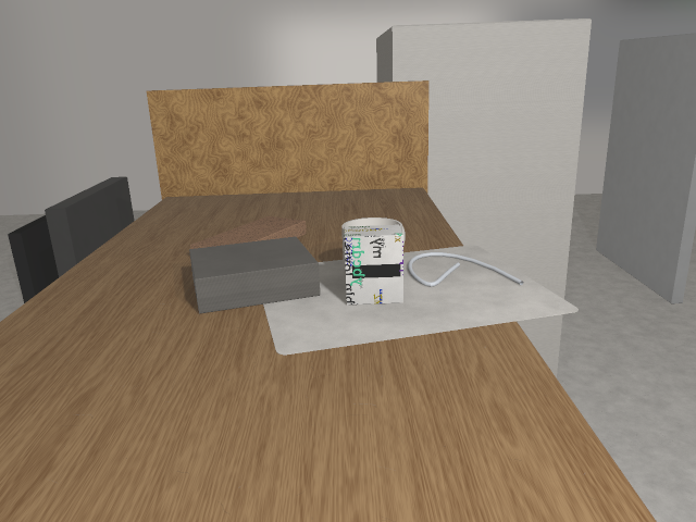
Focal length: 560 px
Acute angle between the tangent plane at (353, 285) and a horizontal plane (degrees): 90
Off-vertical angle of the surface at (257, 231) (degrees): 90
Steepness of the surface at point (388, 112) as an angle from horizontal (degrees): 90
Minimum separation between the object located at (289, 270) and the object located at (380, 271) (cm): 4
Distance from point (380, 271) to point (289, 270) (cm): 12
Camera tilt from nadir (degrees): 71
